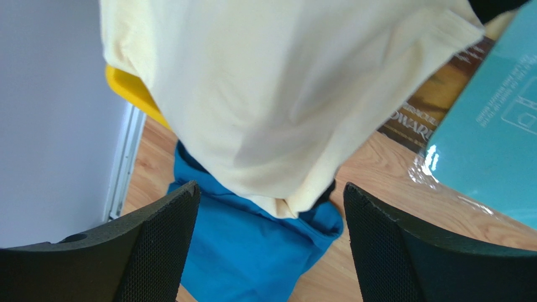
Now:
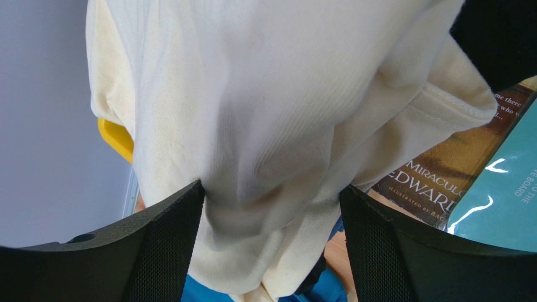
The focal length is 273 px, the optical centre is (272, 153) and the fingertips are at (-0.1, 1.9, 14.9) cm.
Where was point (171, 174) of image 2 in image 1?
[217, 104]
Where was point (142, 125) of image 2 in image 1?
[189, 59]
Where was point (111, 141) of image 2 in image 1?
[120, 90]
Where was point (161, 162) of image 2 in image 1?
[208, 93]
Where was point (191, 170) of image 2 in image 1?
[239, 101]
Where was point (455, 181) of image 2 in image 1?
[434, 114]
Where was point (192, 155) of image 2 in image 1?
[242, 86]
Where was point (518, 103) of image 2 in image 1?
[482, 50]
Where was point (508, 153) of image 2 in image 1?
[473, 89]
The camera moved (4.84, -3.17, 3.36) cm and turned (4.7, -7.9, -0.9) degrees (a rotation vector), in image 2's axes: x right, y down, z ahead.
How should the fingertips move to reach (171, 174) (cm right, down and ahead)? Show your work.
Match in image 1: (217, 104)
Lens distortion: small
Corrected for the turn = (217, 104) rotated by (-4.7, 7.9, 0.9) degrees = (256, 127)
Disparity in x = 256 - 171 = 85 px
Pixels from centre = 256 - 272 = -16 px
Depth = (focal length * move right - pixels from centre * move ahead) / disparity = (273 * 4.84 - (-16) * 3.36) / 85 = (1321.32 - (-53.76)) / 85 = 1375.08 / 85 = 16.2 cm
Right of the camera = (x - centre x) * depth / focal length = (171 - 272) * 16.2 / 273 = -6.0 cm
Down from the camera = (y - centre y) * depth / focal length = (174 - 153) * 16.2 / 273 = 1.2 cm
Offset = (right, down, depth) - fingertips = (-6.0, 1.2, 16.2) - (-0.1, 1.9, 14.9) = (-5.9, -0.7, 1.3) cm
Would closing now pinch that exact spot? no
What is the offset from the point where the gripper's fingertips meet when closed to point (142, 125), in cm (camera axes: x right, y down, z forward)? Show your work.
Match in image 1: (189, 59)
Lens distortion: small
Corrected for the turn = (189, 59) rotated by (-4.7, 7.9, 0.9) degrees = (231, 85)
Disparity in x = 231 - 142 = 89 px
Pixels from centre = 231 - 272 = -41 px
Depth = (focal length * move right - pixels from centre * move ahead) / disparity = (273 * 4.84 - (-41) * 3.36) / 89 = (1321.32 - (-137.76)) / 89 = 1459.08 / 89 = 16.4 cm
Right of the camera = (x - centre x) * depth / focal length = (142 - 272) * 16.4 / 273 = -7.8 cm
Down from the camera = (y - centre y) * depth / focal length = (125 - 153) * 16.4 / 273 = -1.7 cm
Offset = (right, down, depth) - fingertips = (-7.8, -1.7, 16.4) - (-0.1, 1.9, 14.9) = (-7.7, -3.6, 1.5) cm
Would closing now pinch that exact spot? no
